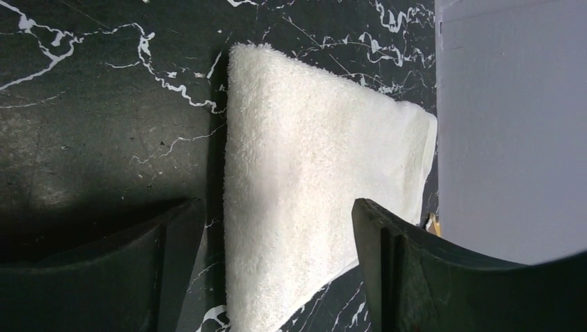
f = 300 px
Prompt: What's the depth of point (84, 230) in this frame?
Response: 4.5 inches.

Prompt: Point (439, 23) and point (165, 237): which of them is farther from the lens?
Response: Point (439, 23).

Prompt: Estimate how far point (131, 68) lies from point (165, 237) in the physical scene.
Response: 2.9 inches.

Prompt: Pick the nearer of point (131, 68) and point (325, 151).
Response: Point (131, 68).

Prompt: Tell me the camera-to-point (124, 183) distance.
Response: 4.9 inches.

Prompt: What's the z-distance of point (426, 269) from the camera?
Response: 2.8 inches.

